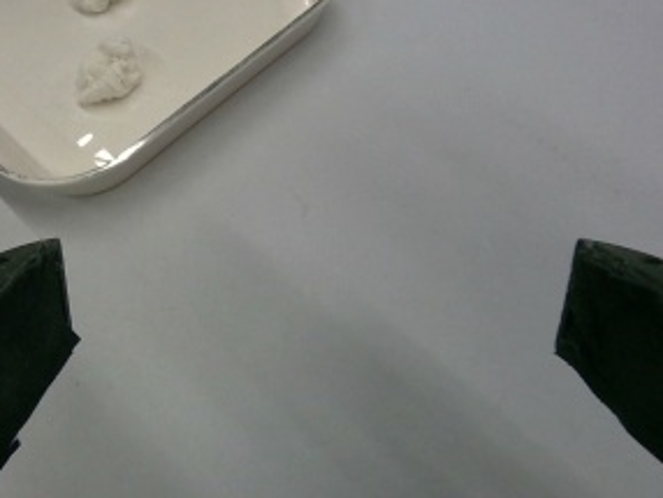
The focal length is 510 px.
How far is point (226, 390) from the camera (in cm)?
13.6
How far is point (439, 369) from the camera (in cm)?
13.7
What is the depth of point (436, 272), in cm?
15.1
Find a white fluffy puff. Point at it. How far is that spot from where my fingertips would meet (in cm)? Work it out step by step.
Where the fingertips would meet: pixel (305, 249), depth ≈ 11.2 cm
White fluffy puff: pixel (112, 75), depth ≈ 17.8 cm
Forward = object depth - fingertip depth = 17.8 - 11.2 = 6.6 cm
Right of the fingertips ≈ -6.3 cm
Down from the fingertips ≈ -5.8 cm
Straight-line distance = sqrt(forward^2 + right^2 + down^2) = sqrt(6.6^2 + (-6.3)^2 + (-5.8)^2) = 10.8 cm
